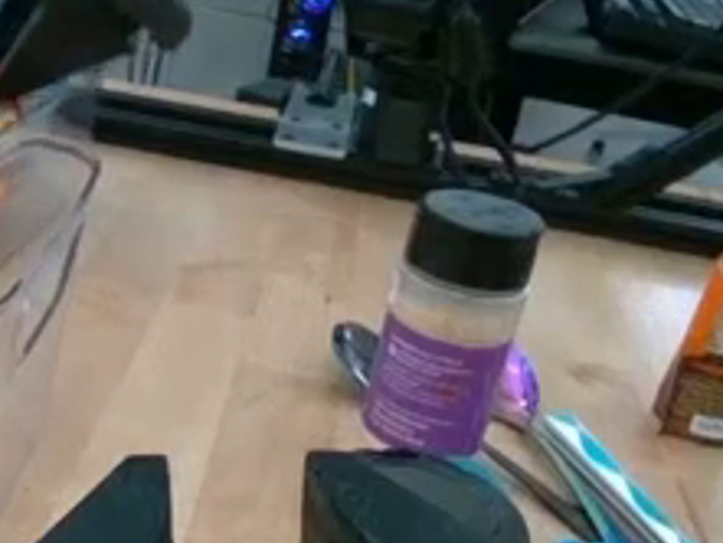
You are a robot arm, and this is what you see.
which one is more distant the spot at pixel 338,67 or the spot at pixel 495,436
spot at pixel 338,67

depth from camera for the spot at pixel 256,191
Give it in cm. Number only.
70.2

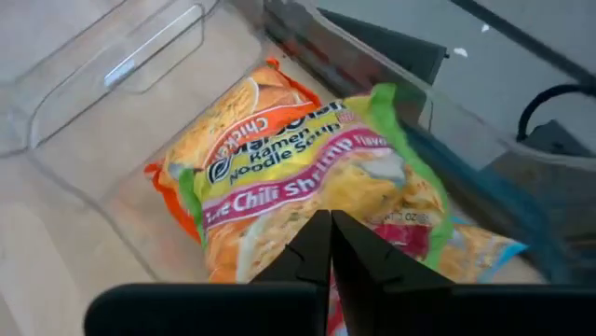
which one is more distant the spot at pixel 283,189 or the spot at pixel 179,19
spot at pixel 179,19

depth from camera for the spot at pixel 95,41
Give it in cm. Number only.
30.6

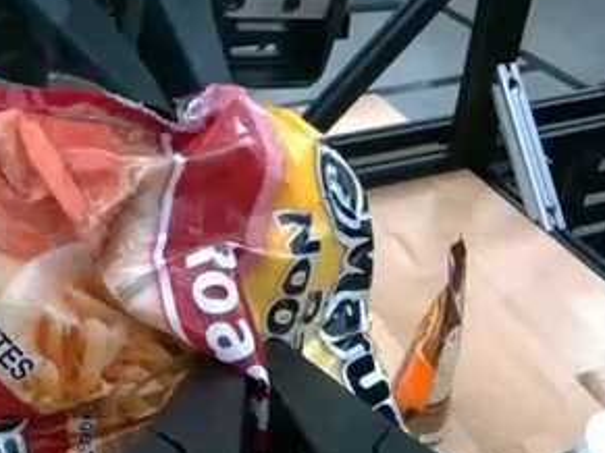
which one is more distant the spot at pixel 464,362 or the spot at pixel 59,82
spot at pixel 464,362

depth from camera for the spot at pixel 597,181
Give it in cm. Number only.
77.8

